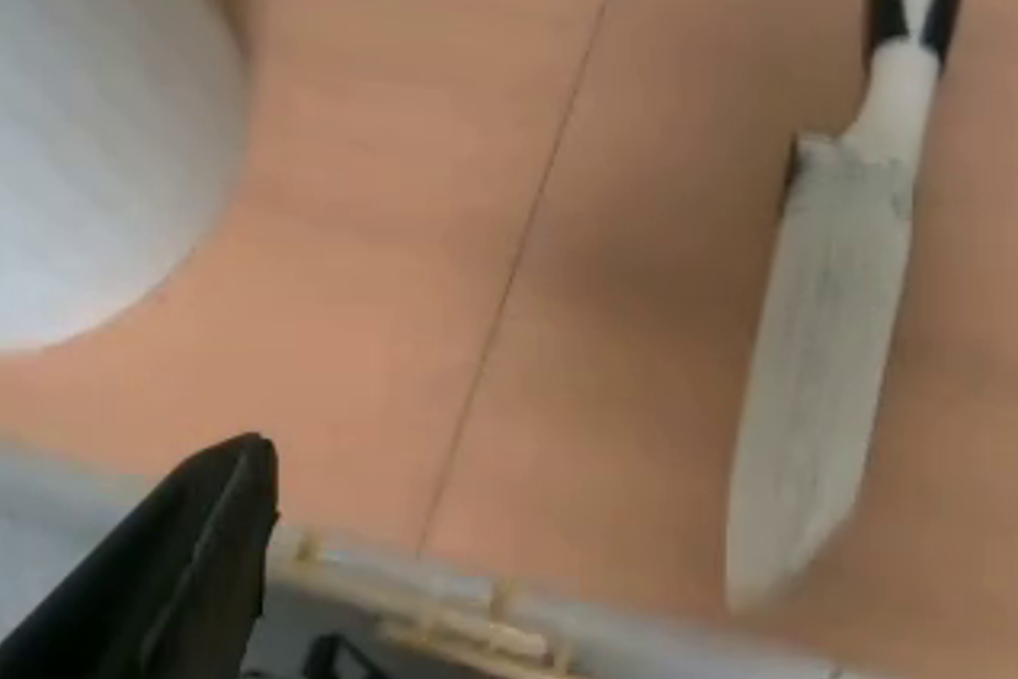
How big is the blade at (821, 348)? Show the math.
True size ≈ 15.5 cm
Endpoints: (771, 594), (861, 159)
Size in pixels = √((861 - 771)² + (594 - 159)²) = 444 px
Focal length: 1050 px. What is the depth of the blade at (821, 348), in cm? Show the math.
Depth = focal length × true size / size in pixels = 1050 × 15.5 / 444 = 36.7 cm
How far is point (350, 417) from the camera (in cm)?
37.3
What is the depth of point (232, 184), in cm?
39.6
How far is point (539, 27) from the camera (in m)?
0.41
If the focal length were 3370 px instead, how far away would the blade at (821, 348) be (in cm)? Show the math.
Depth = focal length × true size / size in pixels = 3370 × 15.5 / 444 = 117.6 cm
